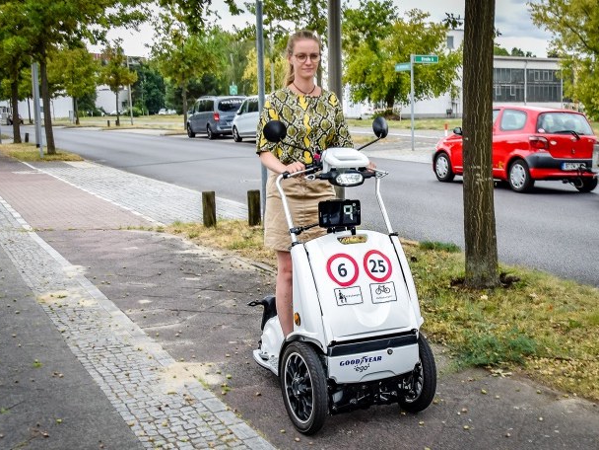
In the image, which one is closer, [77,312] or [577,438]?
[577,438]

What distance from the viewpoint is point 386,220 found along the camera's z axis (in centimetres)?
423

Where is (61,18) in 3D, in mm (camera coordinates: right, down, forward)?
(-7505, -6511, 24802)

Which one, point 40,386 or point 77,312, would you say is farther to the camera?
point 77,312

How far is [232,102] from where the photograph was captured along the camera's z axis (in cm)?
3765

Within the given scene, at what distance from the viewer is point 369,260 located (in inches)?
159

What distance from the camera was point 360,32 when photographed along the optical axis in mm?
23141

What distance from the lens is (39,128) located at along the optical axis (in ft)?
92.3

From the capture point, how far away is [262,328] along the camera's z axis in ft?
16.4

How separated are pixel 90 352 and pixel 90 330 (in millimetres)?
554

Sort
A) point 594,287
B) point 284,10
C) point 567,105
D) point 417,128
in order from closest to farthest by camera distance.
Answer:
1. point 594,287
2. point 284,10
3. point 417,128
4. point 567,105

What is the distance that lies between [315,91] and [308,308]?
4.65 ft

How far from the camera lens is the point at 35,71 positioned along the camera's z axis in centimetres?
2710

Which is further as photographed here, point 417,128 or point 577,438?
point 417,128

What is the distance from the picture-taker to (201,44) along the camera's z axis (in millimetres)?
36604

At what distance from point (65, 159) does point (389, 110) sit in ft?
116

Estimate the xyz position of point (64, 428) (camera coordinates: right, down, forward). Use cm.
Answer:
(-124, 107, 415)

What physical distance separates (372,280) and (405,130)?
3954 centimetres

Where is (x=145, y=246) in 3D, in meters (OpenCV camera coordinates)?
(-1.91, 0.26, 9.72)

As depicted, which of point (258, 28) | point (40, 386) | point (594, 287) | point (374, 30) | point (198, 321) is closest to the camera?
point (40, 386)

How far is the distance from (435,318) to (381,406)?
68.2 inches

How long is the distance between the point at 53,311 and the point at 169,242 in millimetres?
3531

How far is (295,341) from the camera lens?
4.16 metres
